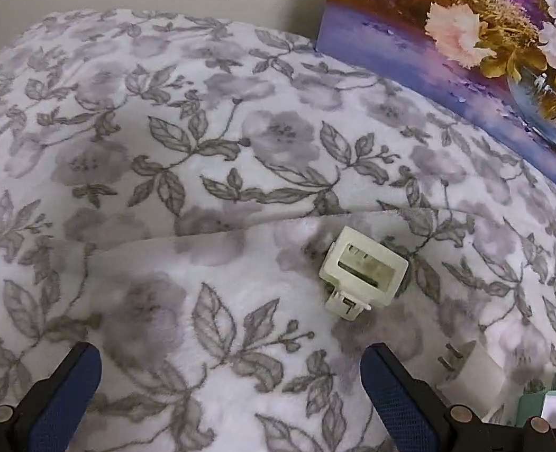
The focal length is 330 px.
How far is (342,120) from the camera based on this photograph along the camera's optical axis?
0.29m

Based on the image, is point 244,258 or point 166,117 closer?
point 244,258

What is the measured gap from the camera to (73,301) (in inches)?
7.18

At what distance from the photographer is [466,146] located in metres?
0.31

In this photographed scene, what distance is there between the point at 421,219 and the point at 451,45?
0.711 ft

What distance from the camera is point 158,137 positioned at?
0.846 feet

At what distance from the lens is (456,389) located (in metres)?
0.17

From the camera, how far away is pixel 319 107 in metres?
0.30

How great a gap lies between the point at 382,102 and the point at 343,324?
238 millimetres

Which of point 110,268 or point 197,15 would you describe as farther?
point 197,15

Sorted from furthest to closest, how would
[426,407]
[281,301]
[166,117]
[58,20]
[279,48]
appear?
1. [58,20]
2. [279,48]
3. [166,117]
4. [281,301]
5. [426,407]

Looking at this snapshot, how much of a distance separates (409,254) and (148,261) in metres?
0.19

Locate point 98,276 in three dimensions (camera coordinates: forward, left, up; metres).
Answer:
(0.192, 0.120, -0.033)

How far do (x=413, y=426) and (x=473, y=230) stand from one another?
22.3cm

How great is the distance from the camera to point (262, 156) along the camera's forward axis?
10.27 inches

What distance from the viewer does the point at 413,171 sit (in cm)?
27.8

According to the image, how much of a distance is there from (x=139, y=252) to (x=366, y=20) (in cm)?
33.3

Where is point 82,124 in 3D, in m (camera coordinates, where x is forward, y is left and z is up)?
(0.258, 0.181, 0.102)

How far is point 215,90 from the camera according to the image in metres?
0.29

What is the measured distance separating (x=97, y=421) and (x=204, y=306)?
0.10 meters

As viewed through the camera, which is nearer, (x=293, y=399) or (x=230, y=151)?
(x=293, y=399)

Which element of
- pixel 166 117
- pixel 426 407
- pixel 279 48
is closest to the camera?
pixel 426 407

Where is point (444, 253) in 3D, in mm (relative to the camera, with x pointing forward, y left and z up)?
(241, -138, -19)
